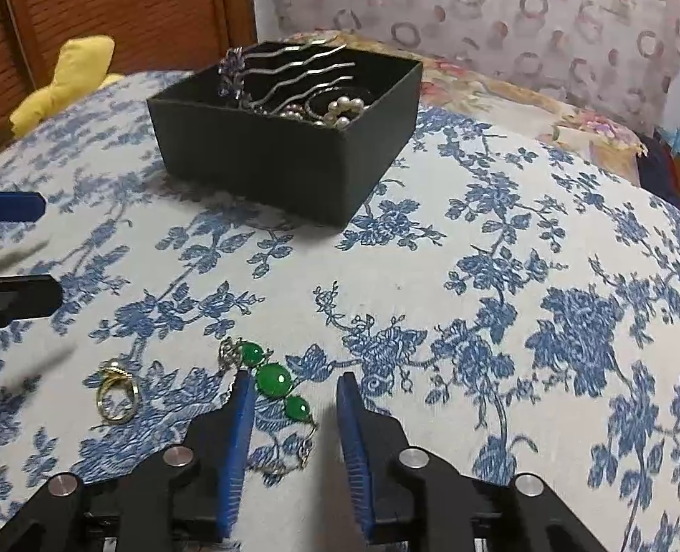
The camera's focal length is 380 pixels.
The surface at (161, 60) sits 0.933 meters from the camera.
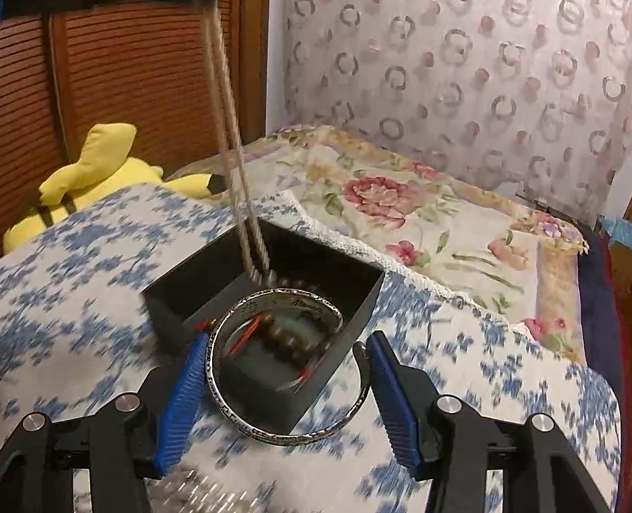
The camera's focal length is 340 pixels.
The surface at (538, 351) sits 0.261 meters from the camera.
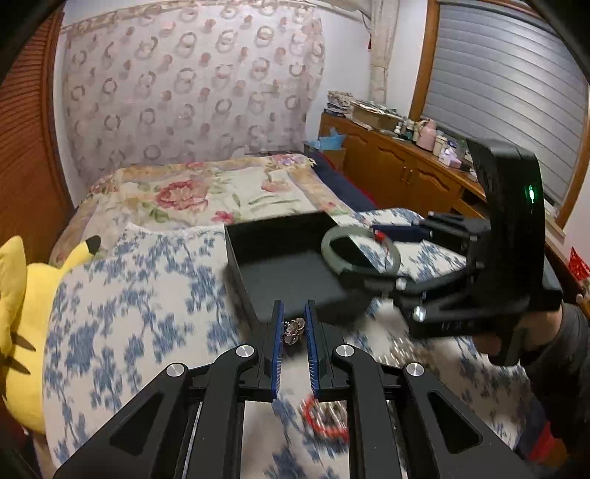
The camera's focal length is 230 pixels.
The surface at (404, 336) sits 0.225 meters from the camera.
